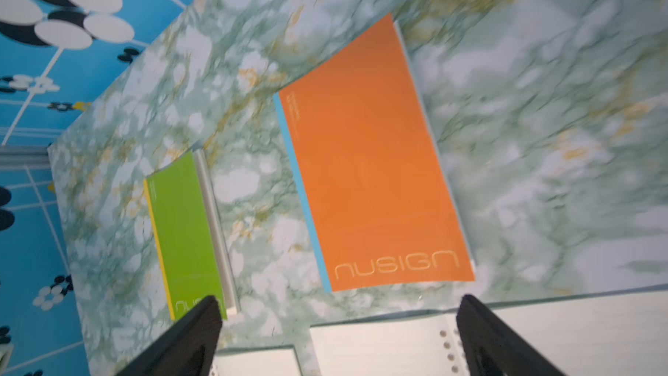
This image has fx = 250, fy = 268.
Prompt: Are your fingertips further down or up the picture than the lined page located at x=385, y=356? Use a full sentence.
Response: In the picture, the fingertips appear further up.

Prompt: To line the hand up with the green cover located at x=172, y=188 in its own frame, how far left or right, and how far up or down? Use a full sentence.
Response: It's 9 inches to the left and 4 inches down in the gripper's frame.

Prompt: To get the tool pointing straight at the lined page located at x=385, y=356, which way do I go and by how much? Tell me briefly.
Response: Shift 2 inches to the right and 6 inches down.

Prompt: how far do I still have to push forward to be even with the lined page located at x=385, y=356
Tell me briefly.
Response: 3 inches.

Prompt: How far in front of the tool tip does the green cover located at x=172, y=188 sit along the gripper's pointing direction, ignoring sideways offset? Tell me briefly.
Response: 9 inches along the approach axis.

